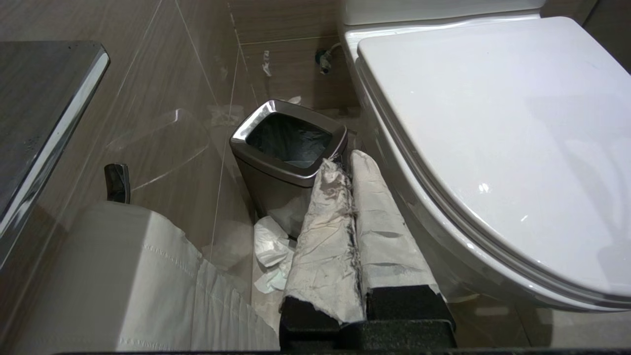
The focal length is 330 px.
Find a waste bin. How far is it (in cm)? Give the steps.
Pixel: (283, 139)
Endpoints: (254, 203), (307, 109)
Size in the image = sqrt((307 - 254)^2 + (203 - 109)^2) = 108 px
Physical size ≈ 27.7 cm
Distance from the camera = focal length * physical size / size in the image = 330 * 27.7 / 108 = 84.6 cm
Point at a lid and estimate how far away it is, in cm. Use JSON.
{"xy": [503, 94], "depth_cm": 48.8}
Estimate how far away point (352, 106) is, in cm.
118.6
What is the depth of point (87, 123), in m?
0.309
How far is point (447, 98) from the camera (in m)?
0.495
